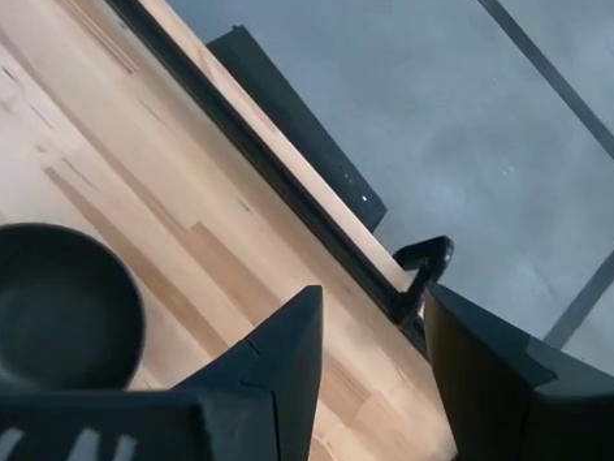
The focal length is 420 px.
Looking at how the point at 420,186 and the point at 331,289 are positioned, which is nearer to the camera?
the point at 331,289

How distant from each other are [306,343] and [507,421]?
3.5 cm

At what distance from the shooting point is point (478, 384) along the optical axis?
73mm

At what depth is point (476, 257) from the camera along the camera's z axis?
4.862ft

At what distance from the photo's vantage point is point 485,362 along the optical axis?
69mm

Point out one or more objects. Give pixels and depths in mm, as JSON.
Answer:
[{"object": "black bowl", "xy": [26, 307], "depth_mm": 343}]

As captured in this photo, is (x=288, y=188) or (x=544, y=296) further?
(x=544, y=296)

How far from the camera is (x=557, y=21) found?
68.36 inches

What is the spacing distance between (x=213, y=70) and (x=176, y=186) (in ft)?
0.392

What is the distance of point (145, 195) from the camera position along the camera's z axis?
1.308 feet

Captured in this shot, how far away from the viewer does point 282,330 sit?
0.079 meters

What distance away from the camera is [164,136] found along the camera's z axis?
1.350 feet

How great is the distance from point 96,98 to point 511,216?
58.65 inches

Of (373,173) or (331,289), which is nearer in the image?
(331,289)

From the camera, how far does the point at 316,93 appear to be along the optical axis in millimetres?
1489

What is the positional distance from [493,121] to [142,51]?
4.901 feet

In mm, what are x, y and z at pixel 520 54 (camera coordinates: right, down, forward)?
(885, -729, 1673)

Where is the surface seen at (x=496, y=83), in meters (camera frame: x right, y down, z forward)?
(0.757, -0.585, 1.628)
